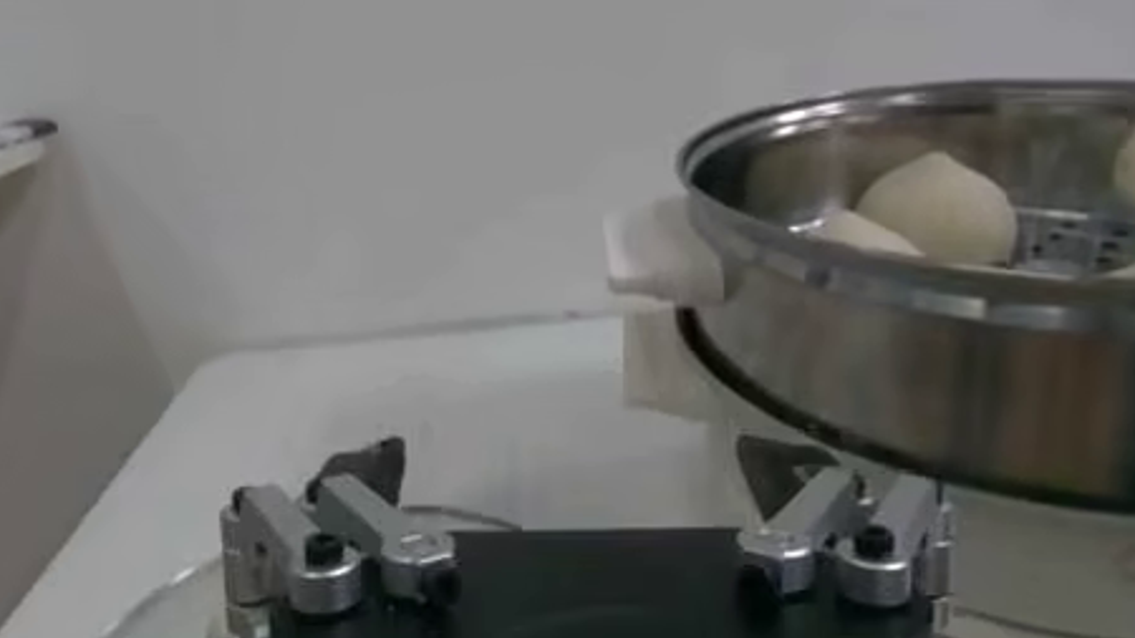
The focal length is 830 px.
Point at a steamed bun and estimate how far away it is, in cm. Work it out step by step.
Pixel: (934, 200)
Opposite edges: (887, 172), (1010, 251)
Size in pixels = √((1010 − 887)² + (251 − 172)²) = 146 px
Real size ≈ 6.9 cm
Depth = focal length × real size / size in pixels = 830 × 6.9 / 146 = 39.2 cm
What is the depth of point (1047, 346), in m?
0.228
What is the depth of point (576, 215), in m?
0.706
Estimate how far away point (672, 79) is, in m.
0.668
